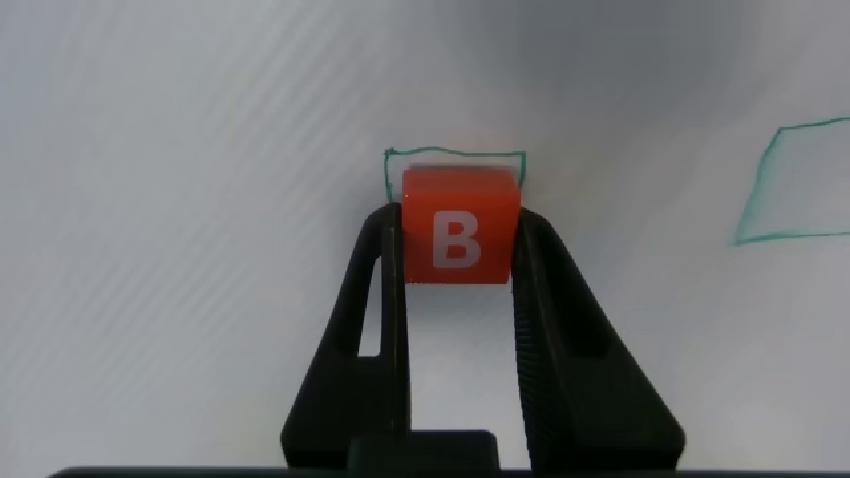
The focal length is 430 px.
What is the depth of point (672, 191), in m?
0.129
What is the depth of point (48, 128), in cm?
11.6
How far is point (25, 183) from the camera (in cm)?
12.5
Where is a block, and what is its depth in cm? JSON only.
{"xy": [458, 201], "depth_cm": 11.0}
